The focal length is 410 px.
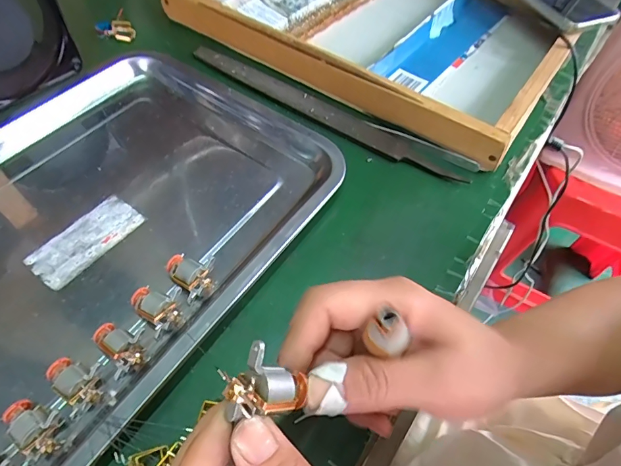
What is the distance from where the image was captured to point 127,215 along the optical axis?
0.31 metres

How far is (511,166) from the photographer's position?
1.213 ft

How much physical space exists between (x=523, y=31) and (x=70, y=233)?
531mm

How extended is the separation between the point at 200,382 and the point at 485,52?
451 mm

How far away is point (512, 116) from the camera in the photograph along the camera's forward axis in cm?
34.5

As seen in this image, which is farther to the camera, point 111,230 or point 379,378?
point 111,230

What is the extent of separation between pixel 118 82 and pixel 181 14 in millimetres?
117

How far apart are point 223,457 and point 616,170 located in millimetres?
890

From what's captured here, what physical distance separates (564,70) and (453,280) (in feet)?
1.09

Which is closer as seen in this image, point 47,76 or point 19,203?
point 47,76

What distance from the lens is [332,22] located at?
1.561ft

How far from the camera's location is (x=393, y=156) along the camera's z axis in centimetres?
36.0

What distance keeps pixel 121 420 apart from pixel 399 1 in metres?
0.56

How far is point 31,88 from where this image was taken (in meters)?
0.38

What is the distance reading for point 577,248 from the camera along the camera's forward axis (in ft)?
4.19

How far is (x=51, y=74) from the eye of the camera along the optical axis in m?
0.38

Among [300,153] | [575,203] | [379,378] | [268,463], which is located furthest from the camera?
[575,203]

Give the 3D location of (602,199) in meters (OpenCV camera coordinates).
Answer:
(0.558, -0.063, 0.777)

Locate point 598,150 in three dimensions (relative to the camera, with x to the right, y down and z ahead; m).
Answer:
(0.540, -0.154, 0.761)

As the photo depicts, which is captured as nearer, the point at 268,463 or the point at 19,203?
the point at 268,463

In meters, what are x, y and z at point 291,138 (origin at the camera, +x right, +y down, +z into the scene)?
(-0.016, -0.082, 0.354)

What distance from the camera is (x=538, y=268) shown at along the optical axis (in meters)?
1.25

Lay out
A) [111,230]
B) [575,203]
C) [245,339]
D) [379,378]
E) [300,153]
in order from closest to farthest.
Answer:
[379,378], [245,339], [111,230], [300,153], [575,203]
